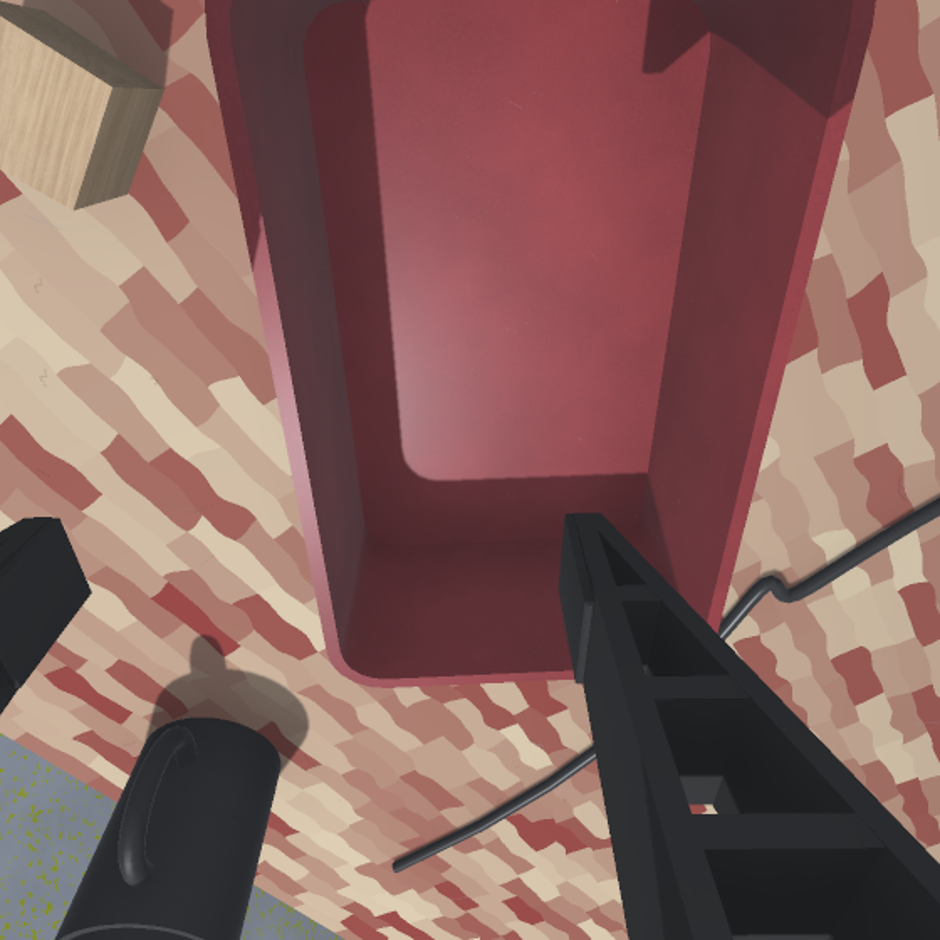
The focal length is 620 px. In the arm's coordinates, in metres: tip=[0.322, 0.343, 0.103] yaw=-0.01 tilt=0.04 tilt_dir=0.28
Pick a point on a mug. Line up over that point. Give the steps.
Mug: pixel (182, 838)
Going straight down, the gripper lands at: (385, 307)
Error right in the picture ≈ -0.106 m
Error up in the picture ≈ -0.223 m
Picture right, in the arm's axes = (cos(yaw), sin(yaw)) = (cos(-0.01), sin(-0.01)) = (1.000, -0.010)
Picture up, in the arm's axes = (-sin(yaw), cos(yaw)) = (0.010, 1.000)
Move = error right × picture right + error up × picture up = -0.106 × (1.000, -0.010) + (-0.223) × (0.010, 1.000) = (-0.108, -0.222) m
New position = tip + move = (0.322, 0.343) + (-0.108, -0.222) = (0.214, 0.121) m
Distance to move = √((-0.108)² + (-0.222)²) = 0.247 m
Lined up before moving (within 0.02 m)? 0.247 ≥ 0.02, so no
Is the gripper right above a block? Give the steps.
Block: pixel (69, 111)
Going straight down, the gripper lands at: (385, 307)
Error right in the picture ≈ -0.075 m
Error up in the picture ≈ 0.062 m
Picture right, in the arm's axes = (cos(yaw), sin(yaw)) = (cos(-0.01), sin(-0.01)) = (1.000, -0.010)
Picture up, in the arm's axes = (-sin(yaw), cos(yaw)) = (0.010, 1.000)
Move = error right × picture right + error up × picture up = -0.075 × (1.000, -0.010) + 0.062 × (0.010, 1.000) = (-0.074, 0.063) m
New position = tip + move = (0.322, 0.343) + (-0.074, 0.063) = (0.248, 0.406) m
Distance to move = √((-0.074)² + 0.063²) = 0.097 m
Lined up (within 0.02 m)? 0.097 ≥ 0.02, so no
